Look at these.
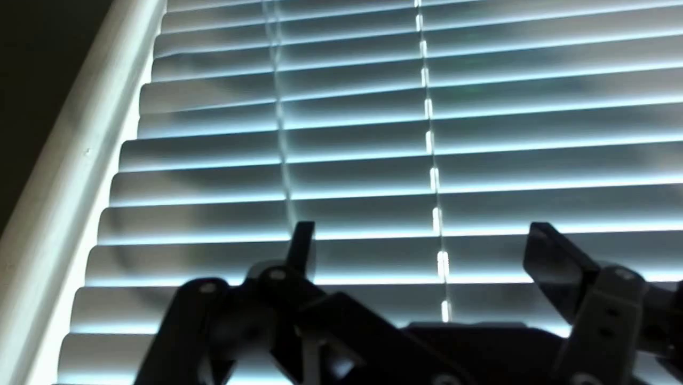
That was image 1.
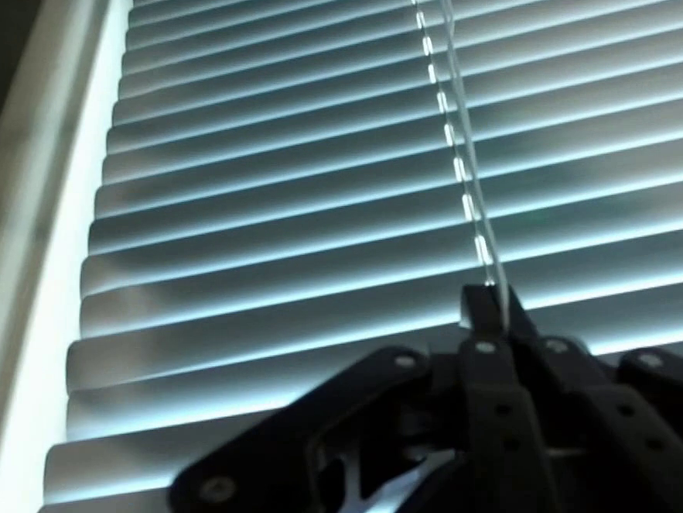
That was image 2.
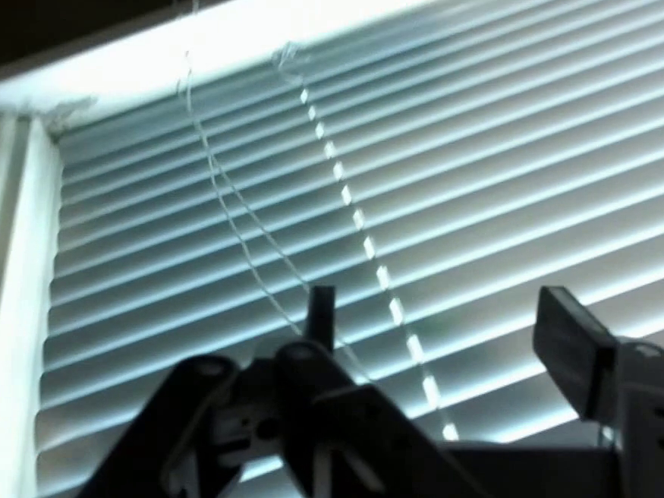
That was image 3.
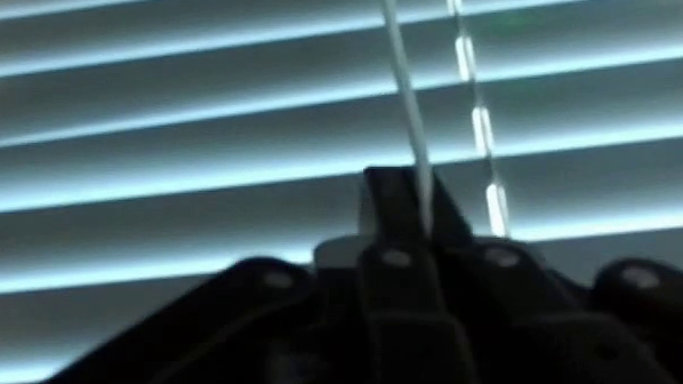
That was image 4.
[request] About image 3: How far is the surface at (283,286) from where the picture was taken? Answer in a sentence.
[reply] From where the picture was taken, the surface at (283,286) is about 0.315 m away.
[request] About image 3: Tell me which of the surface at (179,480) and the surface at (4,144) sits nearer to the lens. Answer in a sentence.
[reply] Looking at the surface at (179,480) and the surface at (4,144), what sits nearer the lens is the surface at (179,480).
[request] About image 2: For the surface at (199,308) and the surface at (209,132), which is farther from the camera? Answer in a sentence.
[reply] Of the pair the surface at (199,308) and the surface at (209,132), the one farther out is the surface at (209,132).
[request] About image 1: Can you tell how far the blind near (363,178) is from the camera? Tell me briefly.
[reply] The depth of the blind near (363,178) is 0.235 m.
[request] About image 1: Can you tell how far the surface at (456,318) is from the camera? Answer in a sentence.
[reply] Along the camera's viewing axis, the surface at (456,318) is 0.192 m out.
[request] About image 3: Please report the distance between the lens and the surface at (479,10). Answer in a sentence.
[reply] The picture puts the surface at (479,10) at a depth of 0.466 m.
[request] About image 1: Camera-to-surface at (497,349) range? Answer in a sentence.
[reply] Along the camera's viewing axis, the surface at (497,349) is 0.088 m out.
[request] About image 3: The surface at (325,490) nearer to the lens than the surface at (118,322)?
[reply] yes
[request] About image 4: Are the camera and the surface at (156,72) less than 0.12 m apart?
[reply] no
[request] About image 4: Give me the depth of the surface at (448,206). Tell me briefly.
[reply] The surface at (448,206) sits 0.152 m from the camera.
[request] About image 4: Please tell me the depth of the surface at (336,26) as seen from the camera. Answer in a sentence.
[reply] The picture puts the surface at (336,26) at a depth of 0.281 m.
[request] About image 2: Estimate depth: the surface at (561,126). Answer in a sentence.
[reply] Judging by eye, the surface at (561,126) is 0.269 m from the camera.
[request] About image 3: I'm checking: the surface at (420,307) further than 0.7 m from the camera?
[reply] no
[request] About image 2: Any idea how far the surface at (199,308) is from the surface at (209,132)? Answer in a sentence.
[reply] The surface at (199,308) and the surface at (209,132) sit about 0.120 m from each other.
